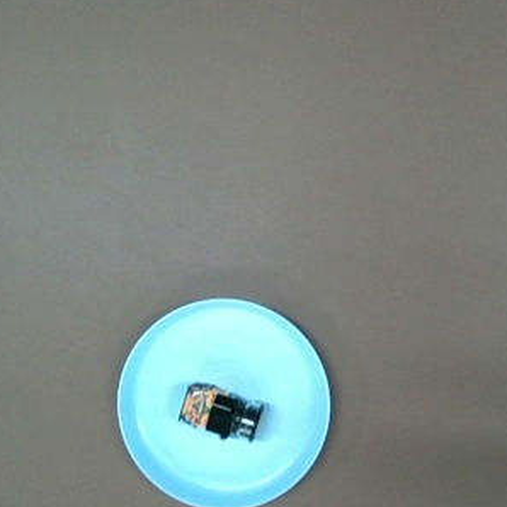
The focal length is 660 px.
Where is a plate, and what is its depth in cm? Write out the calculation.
Position in the image: (162, 456)
Edges: (118, 404), (330, 404)
Size in pixels = 330 - 118 = 212 px
Actual size ≈ 18.9 cm
Distance = focal length · actual size / size in pixels = 660 · 18.9 / 212 = 58.8 cm
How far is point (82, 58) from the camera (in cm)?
58.4
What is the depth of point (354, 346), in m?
0.59
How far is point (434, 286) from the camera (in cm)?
58.4
